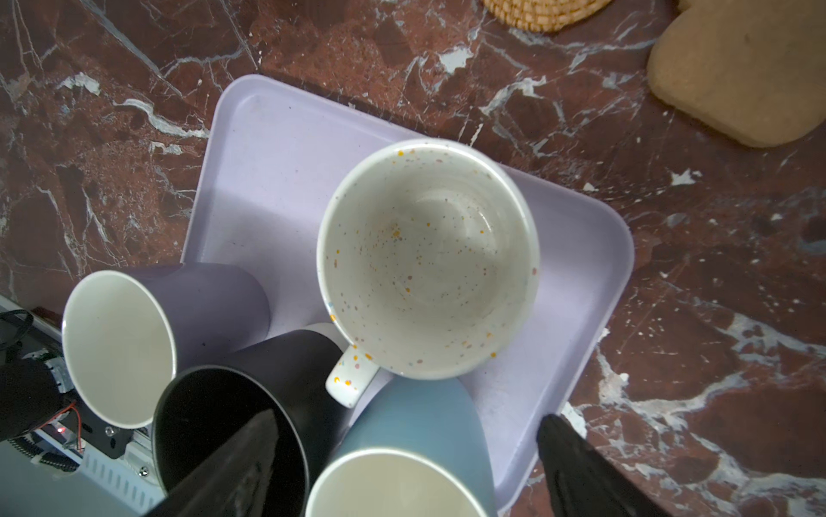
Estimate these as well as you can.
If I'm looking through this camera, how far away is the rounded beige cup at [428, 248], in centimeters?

Approximately 20.9 cm.

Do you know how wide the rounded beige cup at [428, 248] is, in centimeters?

Approximately 8.8 cm.

